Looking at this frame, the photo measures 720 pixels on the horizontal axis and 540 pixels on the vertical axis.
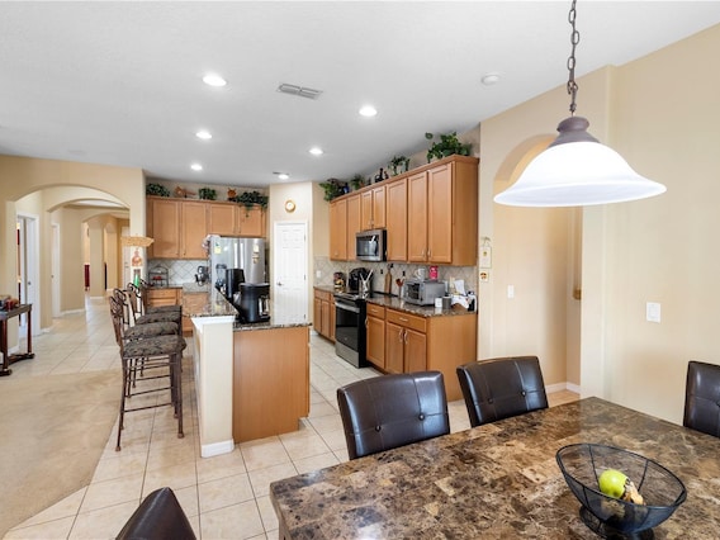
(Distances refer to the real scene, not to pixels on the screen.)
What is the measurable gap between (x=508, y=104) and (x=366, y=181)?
10.3 ft

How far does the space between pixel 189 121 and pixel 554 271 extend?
13.1 ft

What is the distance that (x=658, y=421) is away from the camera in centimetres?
160

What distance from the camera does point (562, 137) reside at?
1.27 m

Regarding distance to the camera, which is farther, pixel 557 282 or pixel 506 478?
pixel 557 282

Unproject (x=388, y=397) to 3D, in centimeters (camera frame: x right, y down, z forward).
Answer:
(12, 52, 154)

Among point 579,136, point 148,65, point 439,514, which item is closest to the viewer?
point 439,514

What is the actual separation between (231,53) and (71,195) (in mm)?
6492

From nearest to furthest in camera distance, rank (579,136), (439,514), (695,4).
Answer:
(439,514) < (579,136) < (695,4)

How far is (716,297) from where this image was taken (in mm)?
2175

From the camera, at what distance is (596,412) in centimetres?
169

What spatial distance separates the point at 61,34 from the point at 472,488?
126 inches

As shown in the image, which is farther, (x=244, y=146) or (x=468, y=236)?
(x=244, y=146)

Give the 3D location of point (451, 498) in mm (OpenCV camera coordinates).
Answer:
(259, 644, 1064)

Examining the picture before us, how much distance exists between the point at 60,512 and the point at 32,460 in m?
0.80

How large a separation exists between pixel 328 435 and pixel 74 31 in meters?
3.21

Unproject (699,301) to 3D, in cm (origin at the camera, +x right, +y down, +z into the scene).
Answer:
(204, 19, 225)

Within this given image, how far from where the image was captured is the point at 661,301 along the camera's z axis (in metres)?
2.44

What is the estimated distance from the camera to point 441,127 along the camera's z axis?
3.84 metres

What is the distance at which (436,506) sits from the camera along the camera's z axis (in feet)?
3.39

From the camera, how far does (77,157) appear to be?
5.17 meters

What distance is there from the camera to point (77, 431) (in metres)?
3.10

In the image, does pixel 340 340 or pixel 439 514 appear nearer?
pixel 439 514
